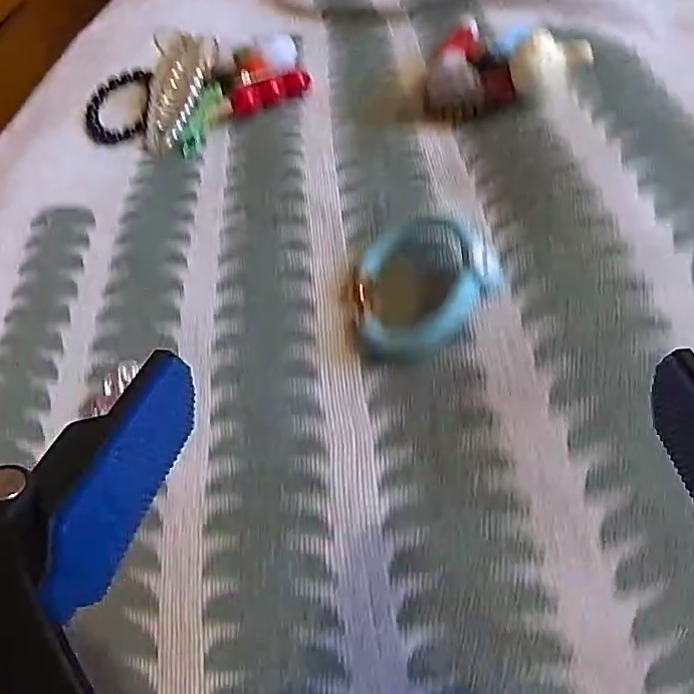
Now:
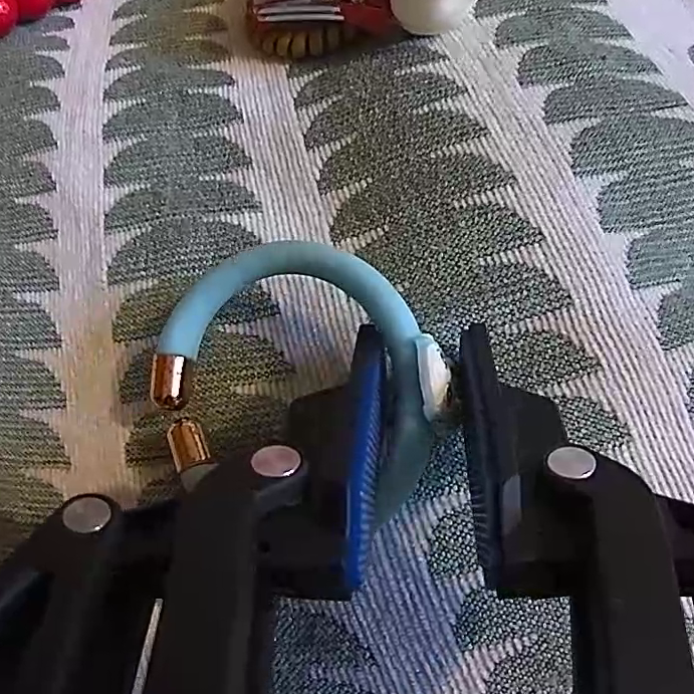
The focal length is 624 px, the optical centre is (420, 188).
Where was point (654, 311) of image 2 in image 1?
[671, 232]
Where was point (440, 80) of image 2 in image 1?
[545, 124]
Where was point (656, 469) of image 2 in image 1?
[671, 310]
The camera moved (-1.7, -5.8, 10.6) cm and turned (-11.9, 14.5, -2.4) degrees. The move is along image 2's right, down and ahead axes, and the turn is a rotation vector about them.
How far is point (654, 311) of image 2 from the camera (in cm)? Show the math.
In image 1: (671, 232)
Lens distortion: too large to triangulate
Depth ≈ 13.5 cm
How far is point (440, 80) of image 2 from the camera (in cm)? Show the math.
In image 1: (545, 124)
Lens distortion: small
Corrected for the turn = (545, 124) rotated by (11.9, -14.5, 2.4) degrees = (392, -8)
Parallax in y = -8 - 80 = -88 px
Pixels from centre = -8 - 188 = -196 px
Depth = (focal length × move down - pixels from centre × move ahead) / parallax = (624 × (-5.8) - (-196) × 10.6) / (-88) = (-3619.2 - (-2077.6)) / (-88) = -1541.6 / (-88) = 17.5 cm
